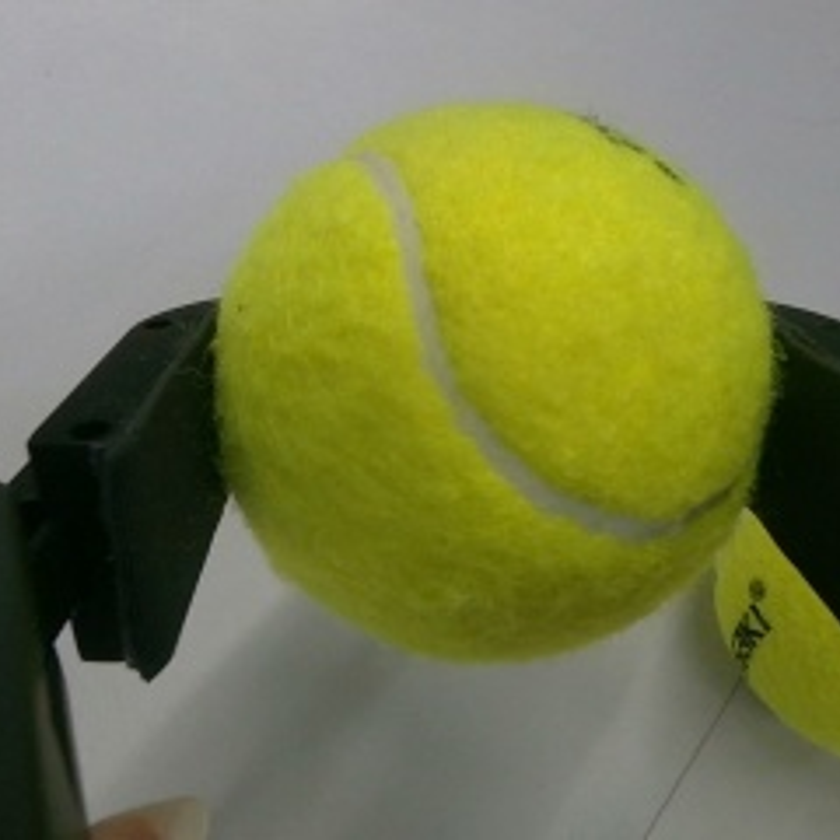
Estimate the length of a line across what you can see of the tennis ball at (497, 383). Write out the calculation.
Actual size: about 6.4 cm
Edge pixels: (218, 383), (768, 383)
Size in pixels = 768 - 218 = 550 px
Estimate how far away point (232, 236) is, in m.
0.207
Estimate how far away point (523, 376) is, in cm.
7.3
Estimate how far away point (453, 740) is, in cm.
15.1
